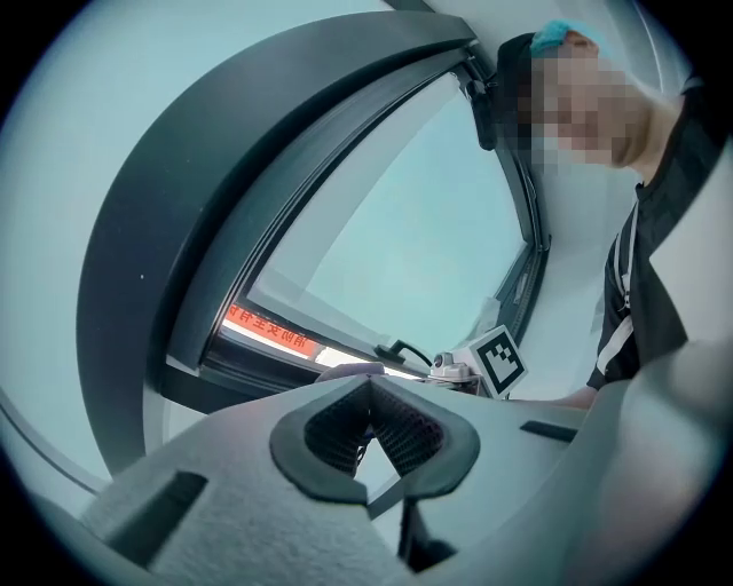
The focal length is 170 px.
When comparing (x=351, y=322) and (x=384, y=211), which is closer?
(x=384, y=211)

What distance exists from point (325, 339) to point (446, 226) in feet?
1.373

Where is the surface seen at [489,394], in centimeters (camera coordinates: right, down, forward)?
(11.8, 10.1, 13.1)

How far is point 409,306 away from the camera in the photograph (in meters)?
0.474

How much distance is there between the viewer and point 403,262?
1.364 ft

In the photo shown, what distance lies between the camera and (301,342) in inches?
12.77

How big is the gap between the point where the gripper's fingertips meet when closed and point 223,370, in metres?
0.148

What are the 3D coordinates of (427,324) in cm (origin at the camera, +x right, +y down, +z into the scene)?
(19.8, 11.3, 53.9)

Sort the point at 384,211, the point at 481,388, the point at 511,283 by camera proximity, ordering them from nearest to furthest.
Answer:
the point at 481,388 < the point at 384,211 < the point at 511,283

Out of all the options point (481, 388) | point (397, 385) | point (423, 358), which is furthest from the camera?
point (423, 358)

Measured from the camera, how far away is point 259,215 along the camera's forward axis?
11.0cm

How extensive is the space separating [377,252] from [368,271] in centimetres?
4.8

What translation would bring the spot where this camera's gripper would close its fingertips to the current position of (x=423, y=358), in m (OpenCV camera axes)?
(0.151, 0.143, 0.349)

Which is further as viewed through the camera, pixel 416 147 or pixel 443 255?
pixel 443 255

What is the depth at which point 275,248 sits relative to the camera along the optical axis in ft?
0.920

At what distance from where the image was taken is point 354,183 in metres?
0.301

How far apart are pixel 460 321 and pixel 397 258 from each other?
0.413 m

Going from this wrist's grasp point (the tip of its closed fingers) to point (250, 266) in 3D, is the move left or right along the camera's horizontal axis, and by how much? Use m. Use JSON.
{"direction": "left", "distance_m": 0.111}

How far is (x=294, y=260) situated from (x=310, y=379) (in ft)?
0.693

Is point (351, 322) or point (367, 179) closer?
point (367, 179)

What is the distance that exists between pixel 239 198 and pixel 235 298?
0.304 ft

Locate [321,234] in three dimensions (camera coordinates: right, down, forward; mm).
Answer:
(-86, -105, 312)

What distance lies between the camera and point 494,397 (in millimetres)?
128

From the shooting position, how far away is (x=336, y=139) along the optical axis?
0.122m

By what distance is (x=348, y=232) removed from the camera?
33.4cm

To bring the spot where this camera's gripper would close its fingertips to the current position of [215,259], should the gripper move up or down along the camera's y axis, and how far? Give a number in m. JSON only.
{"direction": "up", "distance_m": 0.076}

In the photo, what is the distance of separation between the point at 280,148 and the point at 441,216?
419 millimetres
